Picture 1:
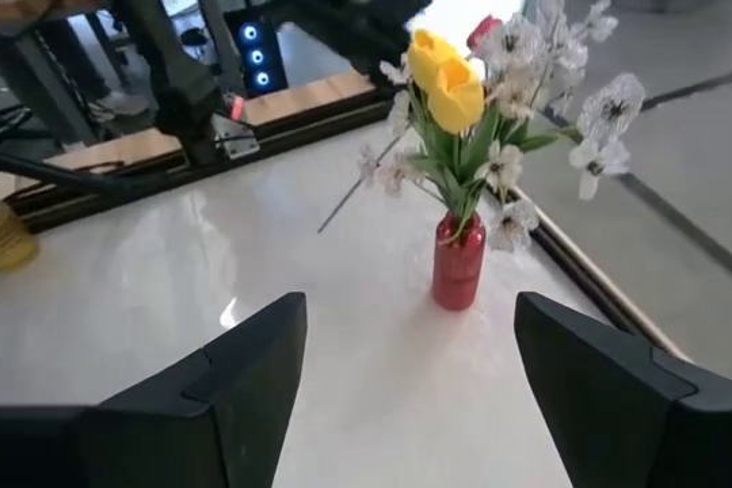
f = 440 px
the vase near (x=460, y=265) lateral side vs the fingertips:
right
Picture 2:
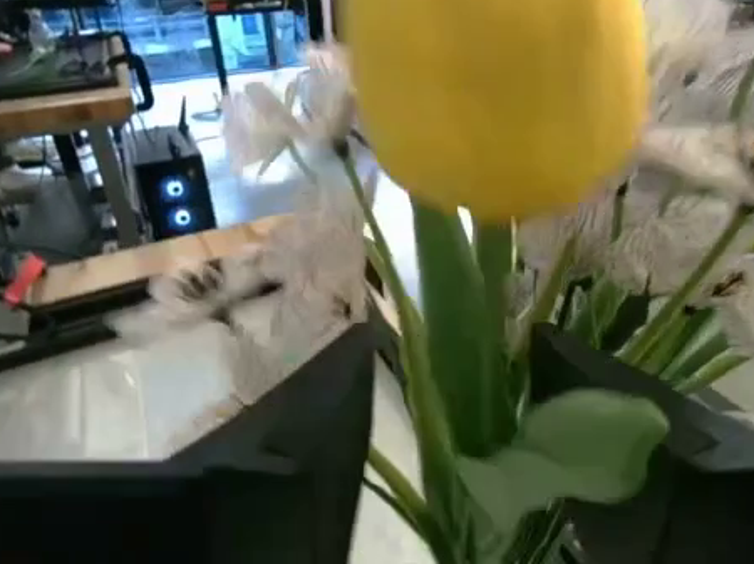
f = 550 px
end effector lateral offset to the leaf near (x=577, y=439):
1.5 centimeters to the right
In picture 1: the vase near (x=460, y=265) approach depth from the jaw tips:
32.4 centimeters
